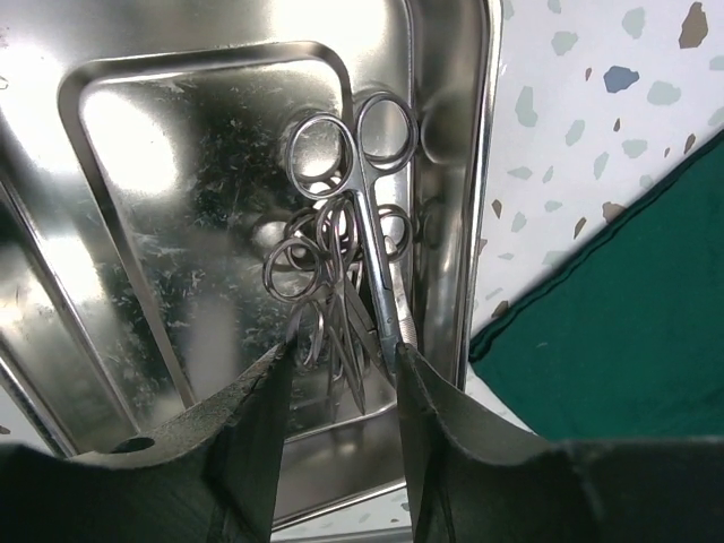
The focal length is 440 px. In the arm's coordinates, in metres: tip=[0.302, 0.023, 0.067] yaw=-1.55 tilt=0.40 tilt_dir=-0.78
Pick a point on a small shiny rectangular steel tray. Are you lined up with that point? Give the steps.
Small shiny rectangular steel tray: pixel (147, 110)
Spot straight below the gripper: (314, 272)
Error right in the image ≈ -0.052 m
Error up in the image ≈ 0.068 m
Image right, in the arm's axes = (cos(yaw), sin(yaw)) = (cos(-1.55), sin(-1.55)) = (0.021, -1.000)
Image up, in the arm's axes = (-sin(yaw), cos(yaw)) = (1.000, 0.021)
Move = error right × image right + error up × image up = -0.052 × (0.021, -1.000) + 0.068 × (1.000, 0.021) = (0.067, 0.053) m
New position = tip + move = (0.302, 0.023) + (0.067, 0.053) = (0.369, 0.076) m
Length of the move = √(0.067² + 0.053²) = 0.085 m
Lined up (within 0.02 m)? 0.085 ≥ 0.02, so no
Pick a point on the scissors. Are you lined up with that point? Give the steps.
Scissors: pixel (363, 169)
Spot straight below the gripper: (314, 272)
Error right in the image ≈ 0.022 m
Error up in the image ≈ 0.043 m
Image right, in the arm's axes = (cos(yaw), sin(yaw)) = (cos(-1.55), sin(-1.55)) = (0.021, -1.000)
Image up, in the arm's axes = (-sin(yaw), cos(yaw)) = (1.000, 0.021)
Move = error right × image right + error up × image up = 0.022 × (0.021, -1.000) + 0.043 × (1.000, 0.021) = (0.043, -0.021) m
New position = tip + move = (0.302, 0.023) + (0.043, -0.021) = (0.345, 0.002) m
Length of the move = √(0.043² + (-0.021)²) = 0.048 m
Lined up (within 0.02 m)? 0.048 ≥ 0.02, so no
